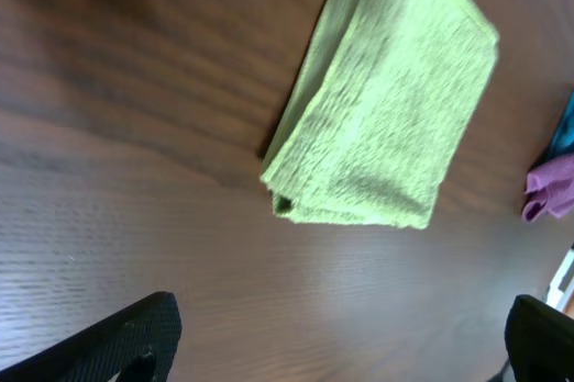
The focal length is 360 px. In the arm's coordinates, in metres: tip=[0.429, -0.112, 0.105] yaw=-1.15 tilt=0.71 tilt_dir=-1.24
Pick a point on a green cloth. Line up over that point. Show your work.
Green cloth: pixel (400, 57)
Spot straight below the gripper: (182, 164)
Gap right in the picture ≈ 0.127 m
Gap up in the picture ≈ 0.039 m
Picture right, in the arm's axes = (cos(yaw), sin(yaw)) = (cos(-1.15), sin(-1.15)) = (0.408, -0.913)
Picture up, in the arm's axes = (-sin(yaw), cos(yaw)) = (0.913, 0.408)
Move = gap right × picture right + gap up × picture up = 0.127 × (0.408, -0.913) + 0.039 × (0.913, 0.408) = (0.087, -0.100) m
Goal = tip + move = (0.429, -0.112) + (0.087, -0.100) = (0.516, -0.212) m
Length of the move = √(0.087² + (-0.100)²) = 0.133 m
Already lined up (within 0.02 m)? 0.133 ≥ 0.02, so no
